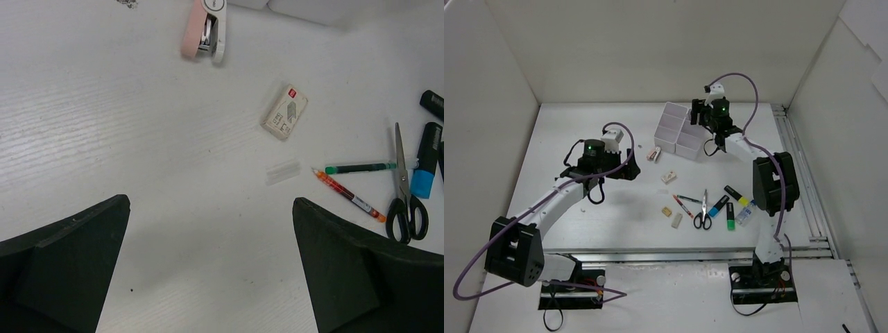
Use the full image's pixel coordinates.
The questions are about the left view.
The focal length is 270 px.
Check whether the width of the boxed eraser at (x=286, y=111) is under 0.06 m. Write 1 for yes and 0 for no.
1
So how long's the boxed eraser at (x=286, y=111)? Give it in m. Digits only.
0.057
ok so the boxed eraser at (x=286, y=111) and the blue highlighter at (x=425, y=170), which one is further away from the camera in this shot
blue highlighter
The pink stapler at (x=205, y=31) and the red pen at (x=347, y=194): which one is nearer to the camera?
pink stapler
